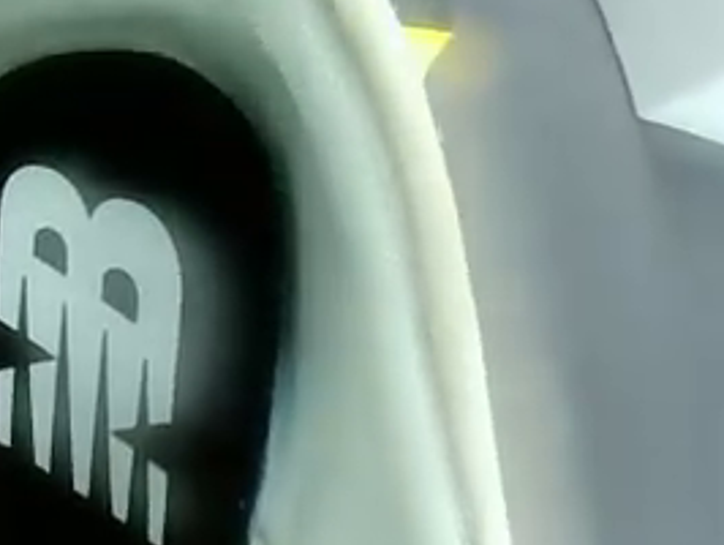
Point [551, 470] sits 14.5 centimeters from the camera.
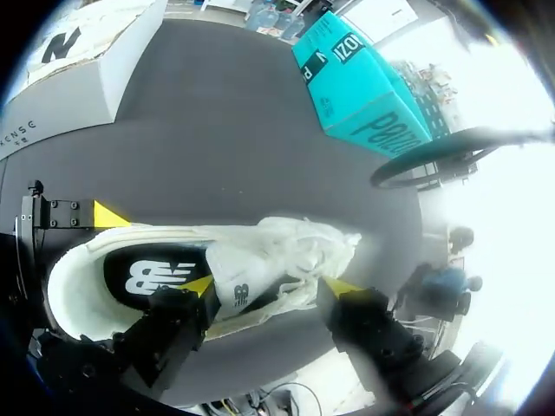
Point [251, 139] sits 22.9 centimeters from the camera.
